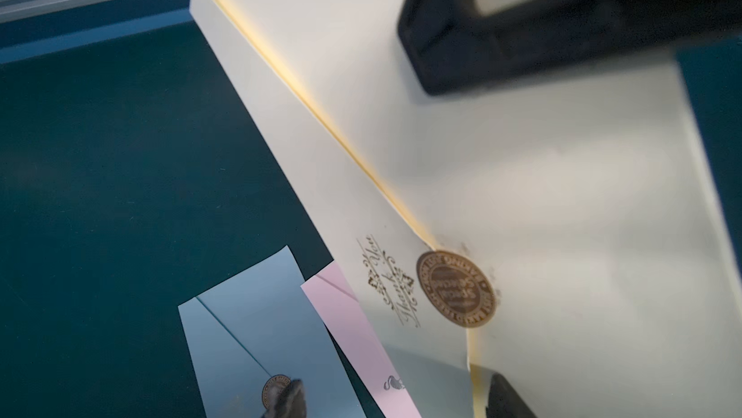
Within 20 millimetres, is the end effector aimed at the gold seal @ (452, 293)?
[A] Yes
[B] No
B
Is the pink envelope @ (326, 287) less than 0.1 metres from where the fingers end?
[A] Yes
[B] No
B
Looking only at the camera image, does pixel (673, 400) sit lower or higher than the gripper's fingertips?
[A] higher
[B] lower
B
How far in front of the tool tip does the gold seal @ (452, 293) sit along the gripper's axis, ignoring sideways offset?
0.6 centimetres
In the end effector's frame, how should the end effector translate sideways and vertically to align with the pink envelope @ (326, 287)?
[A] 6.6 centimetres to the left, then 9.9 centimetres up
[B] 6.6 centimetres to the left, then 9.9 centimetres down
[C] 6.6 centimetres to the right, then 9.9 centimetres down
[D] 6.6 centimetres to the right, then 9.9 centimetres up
B
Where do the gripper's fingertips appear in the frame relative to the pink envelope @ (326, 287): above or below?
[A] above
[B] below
B
